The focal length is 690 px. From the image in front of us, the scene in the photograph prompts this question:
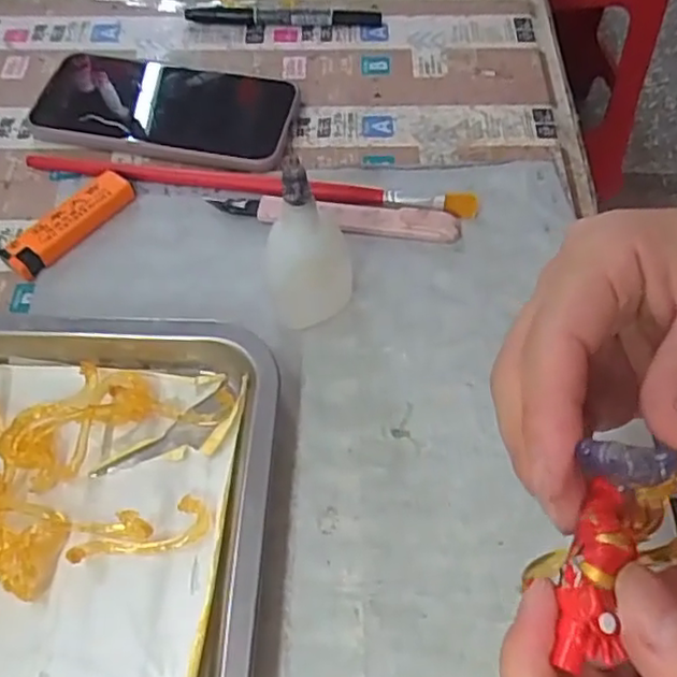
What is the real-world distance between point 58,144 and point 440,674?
0.37 m

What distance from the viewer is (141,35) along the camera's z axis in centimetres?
49.5

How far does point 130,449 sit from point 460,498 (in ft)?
0.50

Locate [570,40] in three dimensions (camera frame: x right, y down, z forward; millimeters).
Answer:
(443, -570, 1321)

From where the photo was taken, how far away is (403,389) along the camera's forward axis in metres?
0.34

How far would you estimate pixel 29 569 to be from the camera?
0.29m

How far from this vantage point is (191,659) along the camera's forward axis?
10.56 inches

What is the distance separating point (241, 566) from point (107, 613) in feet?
0.20

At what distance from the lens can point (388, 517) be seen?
0.30 m

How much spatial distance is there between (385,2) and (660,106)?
4.341 ft

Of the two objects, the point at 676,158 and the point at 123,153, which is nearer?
the point at 123,153

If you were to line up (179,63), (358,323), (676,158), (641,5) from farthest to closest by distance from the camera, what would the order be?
1. (676,158)
2. (641,5)
3. (179,63)
4. (358,323)

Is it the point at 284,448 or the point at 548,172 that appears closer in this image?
the point at 284,448

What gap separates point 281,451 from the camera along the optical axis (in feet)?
1.06

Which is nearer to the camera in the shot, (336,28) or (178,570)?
(178,570)

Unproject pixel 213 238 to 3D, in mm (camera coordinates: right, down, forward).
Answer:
(-71, -57, 391)

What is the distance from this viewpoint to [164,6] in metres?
0.52

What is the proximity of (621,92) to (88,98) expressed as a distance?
1116 millimetres

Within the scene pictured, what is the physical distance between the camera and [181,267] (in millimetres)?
384

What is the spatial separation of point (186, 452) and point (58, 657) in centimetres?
9.6

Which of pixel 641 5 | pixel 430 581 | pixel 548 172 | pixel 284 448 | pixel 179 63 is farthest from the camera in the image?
pixel 641 5

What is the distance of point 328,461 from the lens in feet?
1.05

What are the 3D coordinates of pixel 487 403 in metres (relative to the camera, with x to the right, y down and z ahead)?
(0.072, 0.031, 0.332)
